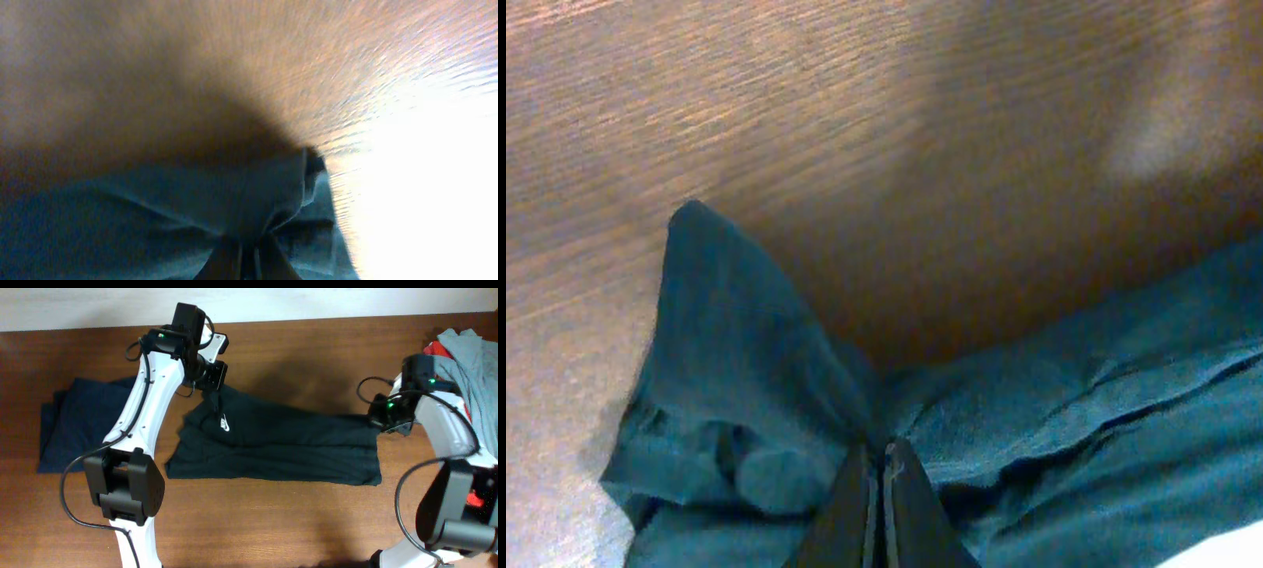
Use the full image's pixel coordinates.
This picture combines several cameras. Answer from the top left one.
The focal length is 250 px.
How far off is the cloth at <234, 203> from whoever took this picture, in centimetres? 17.6 cm
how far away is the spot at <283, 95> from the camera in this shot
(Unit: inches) 6.1 in
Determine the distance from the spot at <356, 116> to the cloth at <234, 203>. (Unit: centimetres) 9.7 cm
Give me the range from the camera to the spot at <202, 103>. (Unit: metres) 0.166 m
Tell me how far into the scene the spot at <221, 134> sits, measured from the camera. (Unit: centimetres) 16.9 cm
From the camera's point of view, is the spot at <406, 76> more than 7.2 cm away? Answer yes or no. yes
